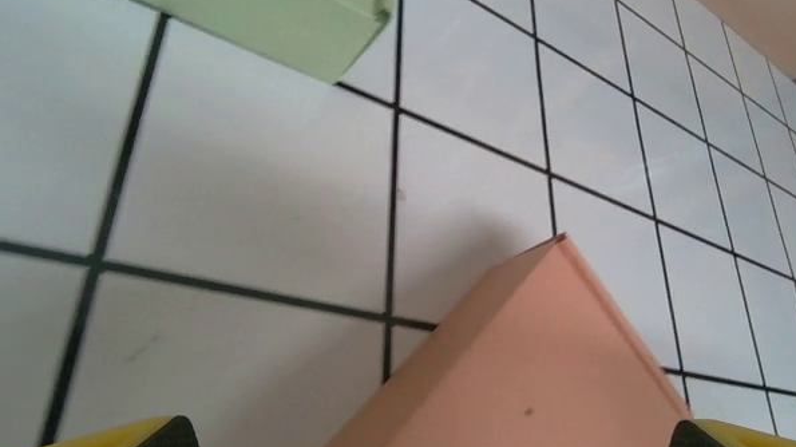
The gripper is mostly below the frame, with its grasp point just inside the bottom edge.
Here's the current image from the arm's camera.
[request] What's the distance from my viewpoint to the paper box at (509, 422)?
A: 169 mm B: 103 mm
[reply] A
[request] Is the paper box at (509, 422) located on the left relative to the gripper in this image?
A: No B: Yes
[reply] A
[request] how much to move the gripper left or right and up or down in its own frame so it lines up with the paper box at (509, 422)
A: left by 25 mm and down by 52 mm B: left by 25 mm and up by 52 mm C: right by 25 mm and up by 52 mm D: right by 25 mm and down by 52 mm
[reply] D
